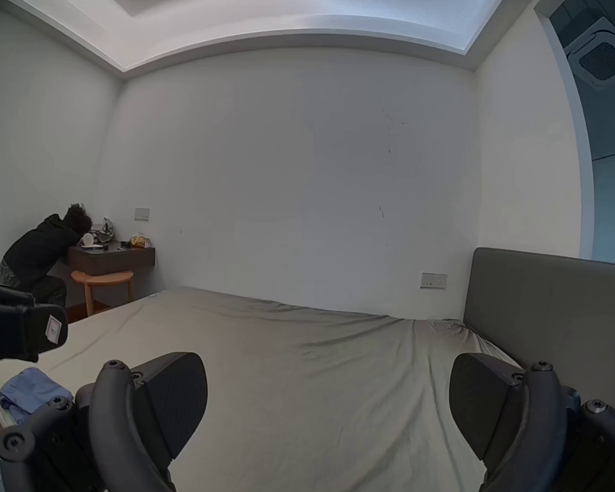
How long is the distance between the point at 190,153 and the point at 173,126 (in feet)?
1.104

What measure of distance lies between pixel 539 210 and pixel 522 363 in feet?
2.275

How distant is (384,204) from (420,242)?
32.9cm

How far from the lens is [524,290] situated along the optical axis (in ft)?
2.509

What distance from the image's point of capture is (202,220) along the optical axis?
1588mm

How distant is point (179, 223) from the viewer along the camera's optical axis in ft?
5.308

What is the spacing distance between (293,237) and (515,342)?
4.398 ft

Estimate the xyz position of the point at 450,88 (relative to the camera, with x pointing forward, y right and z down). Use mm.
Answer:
(1295, 995, -1141)

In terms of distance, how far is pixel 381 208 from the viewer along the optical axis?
1416mm

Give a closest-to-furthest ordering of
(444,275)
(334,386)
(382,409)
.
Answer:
(382,409) → (334,386) → (444,275)

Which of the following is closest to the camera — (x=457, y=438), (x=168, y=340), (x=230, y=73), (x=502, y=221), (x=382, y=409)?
(x=457, y=438)

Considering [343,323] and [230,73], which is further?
[230,73]

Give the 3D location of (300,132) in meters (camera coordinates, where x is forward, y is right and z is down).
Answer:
(1.462, -0.054, -0.729)

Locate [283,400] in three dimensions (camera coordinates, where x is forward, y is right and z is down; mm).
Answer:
(623, -79, 451)

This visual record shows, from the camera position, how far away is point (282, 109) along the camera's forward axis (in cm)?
147.1

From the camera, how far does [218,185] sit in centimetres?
155.8

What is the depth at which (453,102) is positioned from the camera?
1.299 meters

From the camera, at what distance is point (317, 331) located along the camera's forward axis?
1.155 metres

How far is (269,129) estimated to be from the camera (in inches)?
58.64

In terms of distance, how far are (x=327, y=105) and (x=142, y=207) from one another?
159.9cm

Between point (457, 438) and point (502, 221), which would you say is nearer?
point (457, 438)

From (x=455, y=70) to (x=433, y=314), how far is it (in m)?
1.803

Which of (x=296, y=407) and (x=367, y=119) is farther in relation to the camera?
(x=367, y=119)
